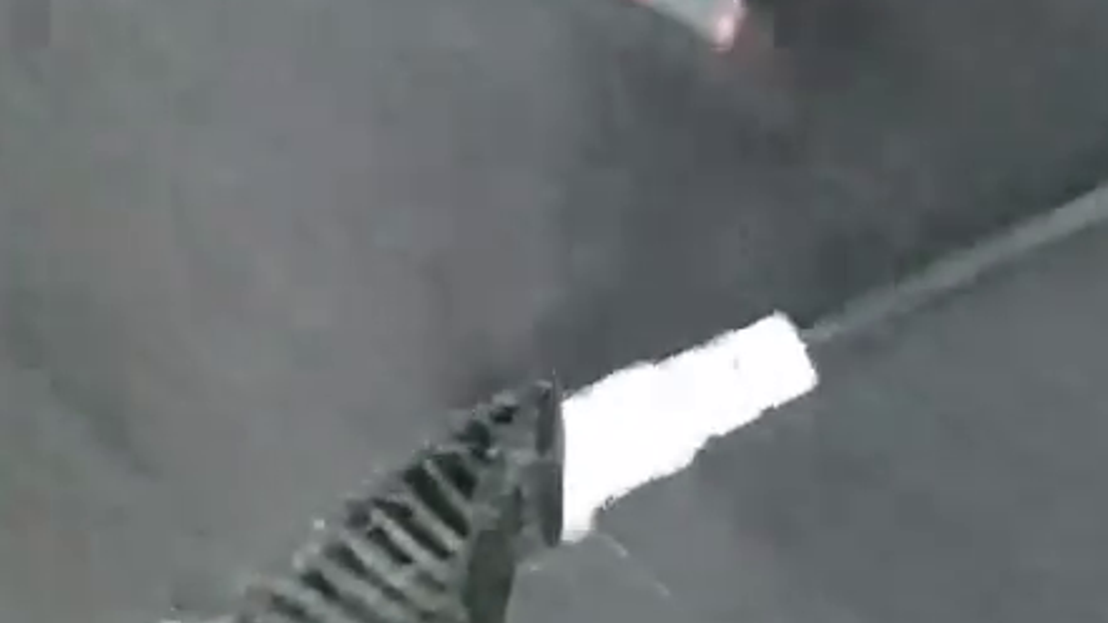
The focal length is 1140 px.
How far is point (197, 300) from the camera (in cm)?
13.7
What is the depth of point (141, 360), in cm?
14.2
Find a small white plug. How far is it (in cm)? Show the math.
Pixel: (679, 398)
Endpoints: (635, 364), (695, 457)
Size in the image = √((695 − 635)² + (457 − 364)²) = 111 px
Physical size ≈ 1.4 cm
Distance = focal length × physical size ÷ size in the image = 1140 × 1.4 ÷ 111 = 14.4 cm
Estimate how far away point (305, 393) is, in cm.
14.1
